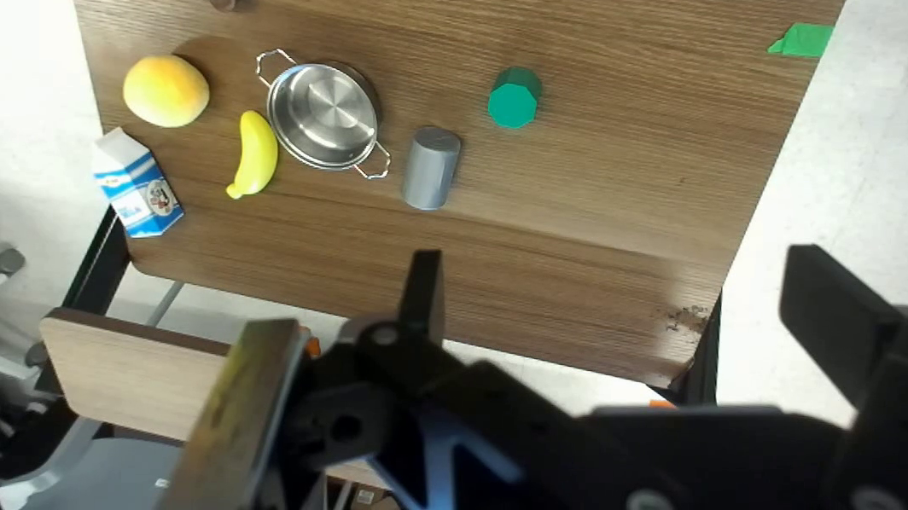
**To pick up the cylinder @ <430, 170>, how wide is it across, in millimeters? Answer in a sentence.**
The width of the cylinder @ <430, 170> is 42 millimeters.

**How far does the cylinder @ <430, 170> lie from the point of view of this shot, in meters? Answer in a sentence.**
The range from the camera to the cylinder @ <430, 170> is 0.526 meters.

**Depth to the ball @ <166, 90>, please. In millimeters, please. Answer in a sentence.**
The estimated depth of the ball @ <166, 90> from the camera is 543 millimeters.

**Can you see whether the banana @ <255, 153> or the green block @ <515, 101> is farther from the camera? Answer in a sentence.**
Of the banana @ <255, 153> and the green block @ <515, 101>, the one farther from the camera is the banana.

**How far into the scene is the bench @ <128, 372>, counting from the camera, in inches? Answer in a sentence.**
From the lens, the bench @ <128, 372> is about 24.0 inches away.

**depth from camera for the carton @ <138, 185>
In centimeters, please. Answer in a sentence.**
The range from the camera to the carton @ <138, 185> is 61.0 centimeters.

